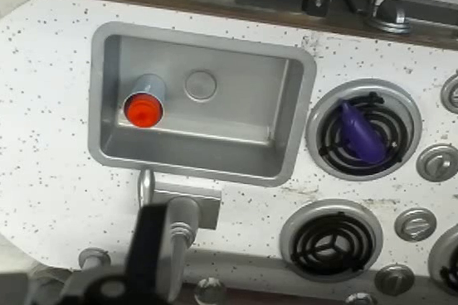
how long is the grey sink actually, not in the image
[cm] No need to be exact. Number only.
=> 25
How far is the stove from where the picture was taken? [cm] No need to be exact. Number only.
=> 78
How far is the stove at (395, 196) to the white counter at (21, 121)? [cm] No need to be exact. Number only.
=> 47
